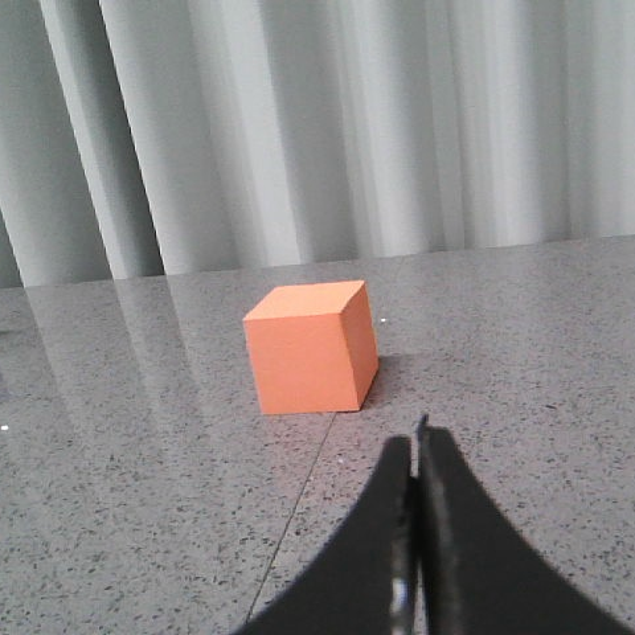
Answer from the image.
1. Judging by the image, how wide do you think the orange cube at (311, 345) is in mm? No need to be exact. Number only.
84
